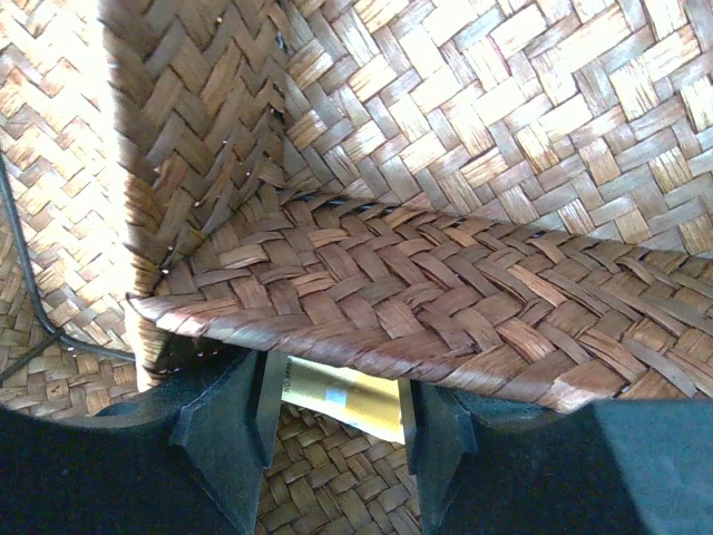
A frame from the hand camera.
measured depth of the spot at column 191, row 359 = 9.8 cm
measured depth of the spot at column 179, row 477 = 6.6 cm
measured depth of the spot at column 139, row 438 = 5.4 cm
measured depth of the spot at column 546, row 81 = 11.8 cm
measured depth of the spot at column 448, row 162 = 13.3 cm
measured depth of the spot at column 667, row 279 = 11.1 cm
